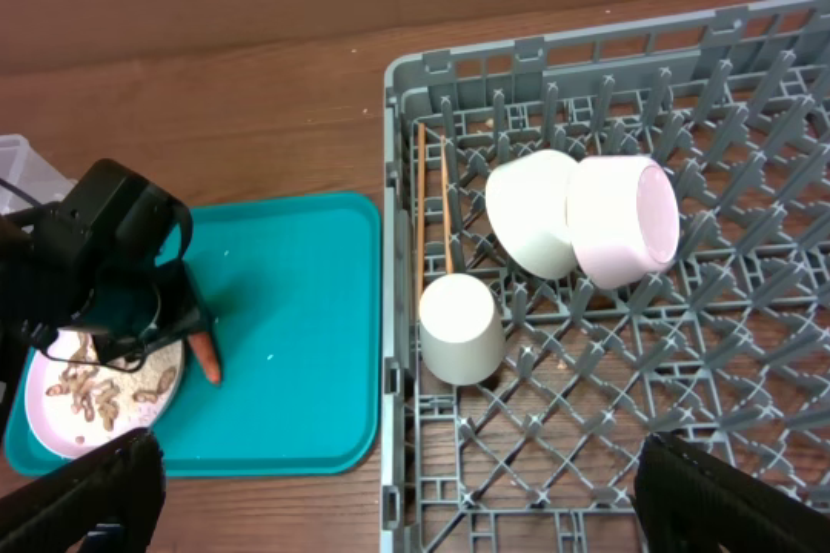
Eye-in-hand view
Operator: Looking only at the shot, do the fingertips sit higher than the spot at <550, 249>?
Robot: No
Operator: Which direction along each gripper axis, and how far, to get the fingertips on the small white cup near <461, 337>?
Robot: Right by 0.045 metres, down by 0.122 metres, forward by 0.242 metres
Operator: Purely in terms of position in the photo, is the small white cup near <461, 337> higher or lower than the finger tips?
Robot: Higher
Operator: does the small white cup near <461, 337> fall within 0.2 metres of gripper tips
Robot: No
